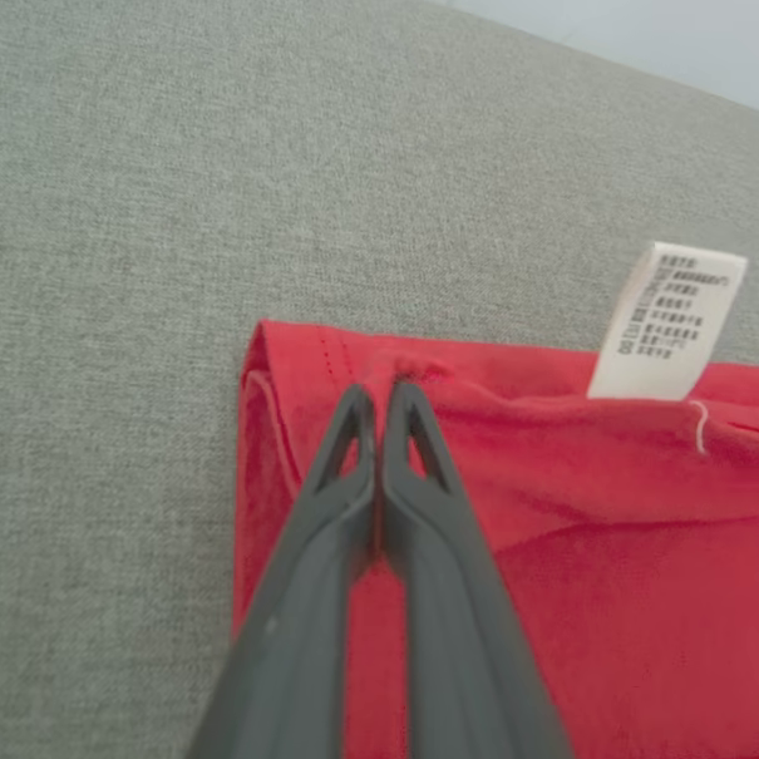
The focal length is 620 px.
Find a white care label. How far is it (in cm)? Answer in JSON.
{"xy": [678, 295], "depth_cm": 11.3}
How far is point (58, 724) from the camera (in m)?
0.105
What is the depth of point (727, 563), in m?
0.164
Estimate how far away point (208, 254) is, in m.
0.162
